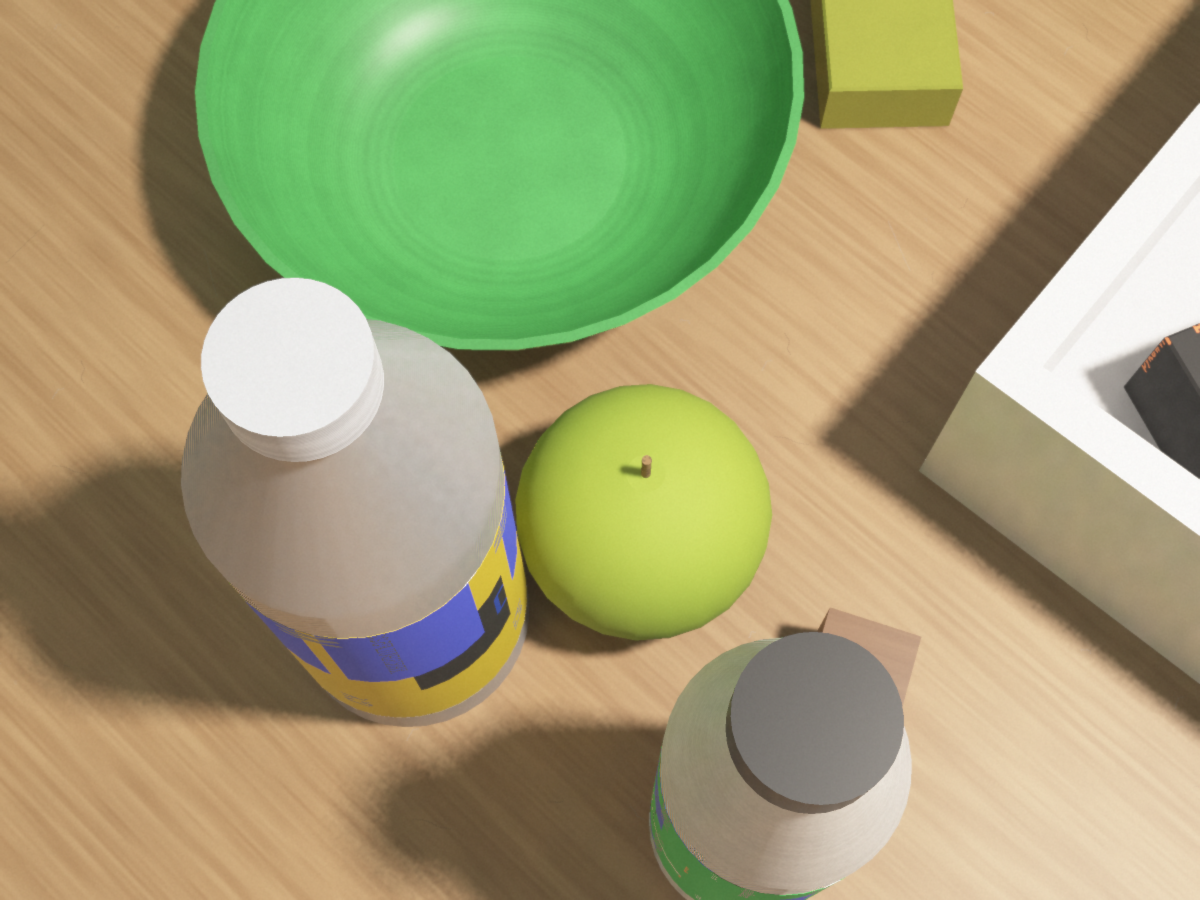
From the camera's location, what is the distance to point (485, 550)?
0.328 m

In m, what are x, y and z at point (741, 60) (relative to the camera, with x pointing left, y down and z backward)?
(-0.043, -0.118, -0.466)

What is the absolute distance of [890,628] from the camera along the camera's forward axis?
41.0 centimetres

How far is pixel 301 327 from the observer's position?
0.883 feet

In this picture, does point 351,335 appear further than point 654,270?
No

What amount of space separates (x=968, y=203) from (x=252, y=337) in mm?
283

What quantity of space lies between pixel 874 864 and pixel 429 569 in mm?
175

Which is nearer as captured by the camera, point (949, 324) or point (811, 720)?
point (811, 720)

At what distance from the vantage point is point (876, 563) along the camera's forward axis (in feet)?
1.453

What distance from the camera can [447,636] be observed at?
35.0cm

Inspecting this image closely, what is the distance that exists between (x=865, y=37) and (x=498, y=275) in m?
0.136

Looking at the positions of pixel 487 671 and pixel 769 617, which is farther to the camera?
pixel 769 617

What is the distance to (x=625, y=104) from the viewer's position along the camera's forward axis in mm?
490

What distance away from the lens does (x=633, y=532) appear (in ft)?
1.255

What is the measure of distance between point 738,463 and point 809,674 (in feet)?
0.431

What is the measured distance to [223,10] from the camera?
17.69 inches

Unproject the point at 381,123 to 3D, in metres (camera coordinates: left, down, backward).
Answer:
(0.069, -0.104, -0.488)

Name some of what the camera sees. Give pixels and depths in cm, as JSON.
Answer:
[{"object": "bowl", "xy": [499, 151], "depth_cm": 48.5}]
